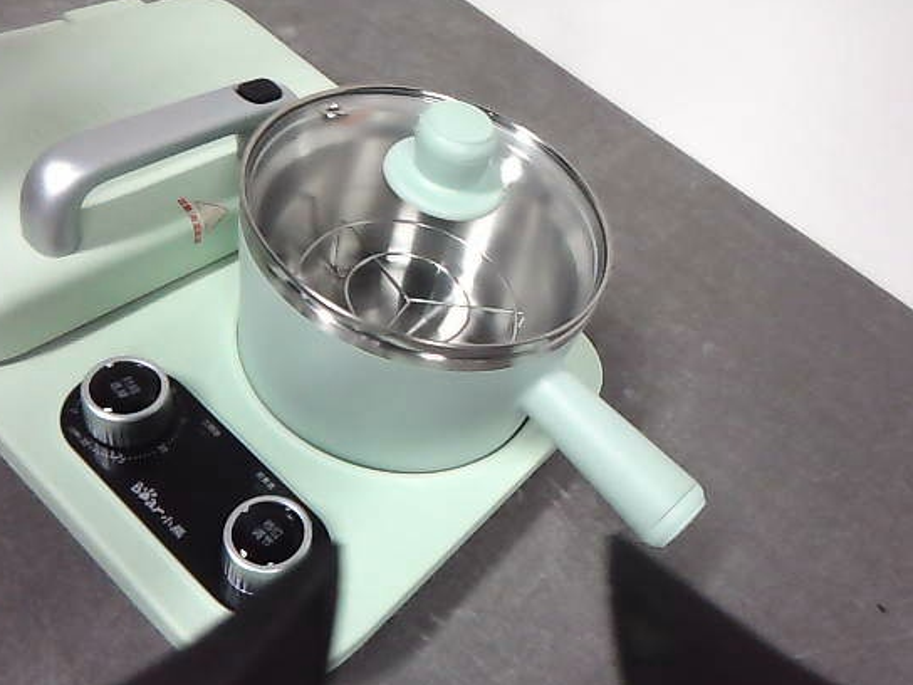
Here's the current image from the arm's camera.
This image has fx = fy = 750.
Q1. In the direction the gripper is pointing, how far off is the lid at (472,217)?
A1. 19.3 cm

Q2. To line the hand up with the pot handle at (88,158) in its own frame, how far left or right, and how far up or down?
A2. left by 15.4 cm / up by 4.5 cm

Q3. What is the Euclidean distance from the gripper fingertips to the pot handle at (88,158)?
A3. 26.6 cm

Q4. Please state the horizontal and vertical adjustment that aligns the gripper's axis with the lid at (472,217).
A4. left by 0.1 cm / up by 2.6 cm

